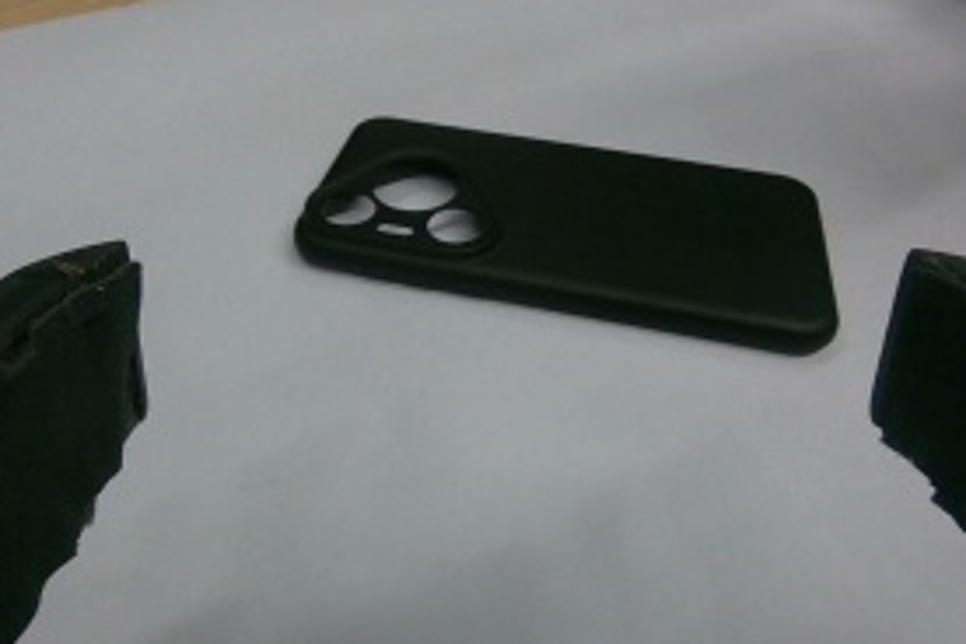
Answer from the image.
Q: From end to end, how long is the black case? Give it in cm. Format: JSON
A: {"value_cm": 16.0}
